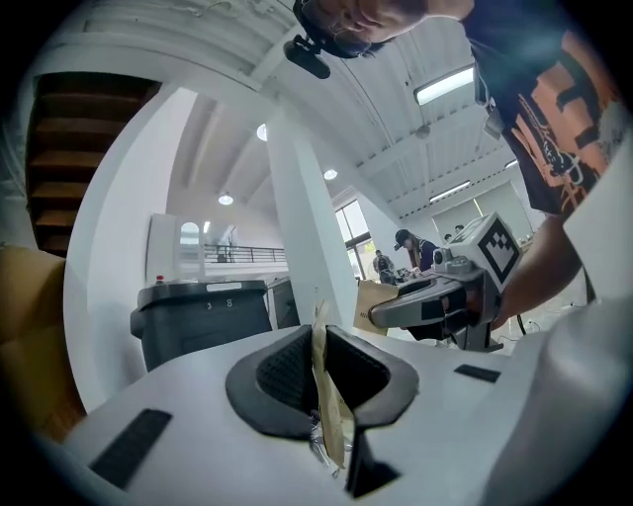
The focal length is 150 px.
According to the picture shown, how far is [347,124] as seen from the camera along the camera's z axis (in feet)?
4.778

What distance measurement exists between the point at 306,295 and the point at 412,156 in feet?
9.748

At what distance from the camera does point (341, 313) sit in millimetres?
534

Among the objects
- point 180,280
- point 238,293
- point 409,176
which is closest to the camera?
point 238,293

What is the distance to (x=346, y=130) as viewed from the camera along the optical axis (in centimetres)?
155.0

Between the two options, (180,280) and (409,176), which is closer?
(180,280)

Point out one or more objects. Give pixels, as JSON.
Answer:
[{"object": "flat brown paper toothbrush packet", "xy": [327, 395]}]

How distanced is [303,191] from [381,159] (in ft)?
6.485

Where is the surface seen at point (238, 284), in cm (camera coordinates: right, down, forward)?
(-28.7, 12.2, 50.0)

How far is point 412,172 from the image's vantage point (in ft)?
8.382

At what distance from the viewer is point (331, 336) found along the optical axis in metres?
0.094

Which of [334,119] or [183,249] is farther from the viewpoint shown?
[334,119]

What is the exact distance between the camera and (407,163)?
2299 millimetres

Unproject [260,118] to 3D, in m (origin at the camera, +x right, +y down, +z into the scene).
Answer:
(-0.472, -1.099, 0.945)

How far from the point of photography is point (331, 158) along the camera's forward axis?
1634 mm

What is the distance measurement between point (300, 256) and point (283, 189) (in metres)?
0.382

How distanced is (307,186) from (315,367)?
698 mm

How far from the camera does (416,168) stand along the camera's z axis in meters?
2.456
